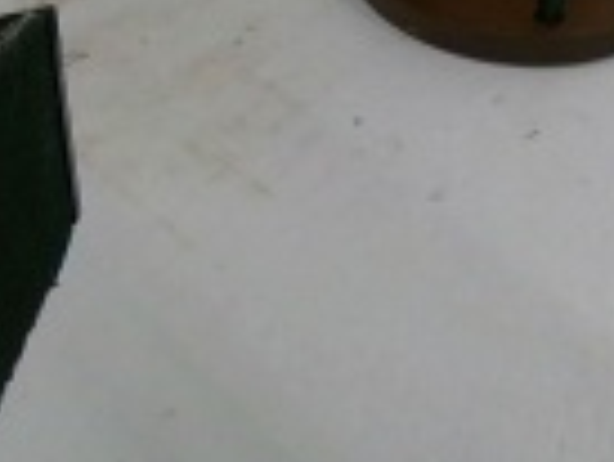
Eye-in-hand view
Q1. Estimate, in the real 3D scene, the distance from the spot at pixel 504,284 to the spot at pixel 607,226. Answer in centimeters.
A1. Just about 3.0 centimeters.

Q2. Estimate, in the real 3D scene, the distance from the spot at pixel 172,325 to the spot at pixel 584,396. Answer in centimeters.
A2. Just about 8.6 centimeters.

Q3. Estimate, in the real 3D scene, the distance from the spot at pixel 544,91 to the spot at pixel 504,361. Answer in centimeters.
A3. Just about 8.4 centimeters.

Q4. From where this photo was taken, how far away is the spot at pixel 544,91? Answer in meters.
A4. Its depth is about 0.254 meters.

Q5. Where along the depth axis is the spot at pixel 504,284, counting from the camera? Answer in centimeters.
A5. The spot at pixel 504,284 sits about 21.5 centimeters away.

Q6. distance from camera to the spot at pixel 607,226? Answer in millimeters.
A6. Approximately 224 millimeters.

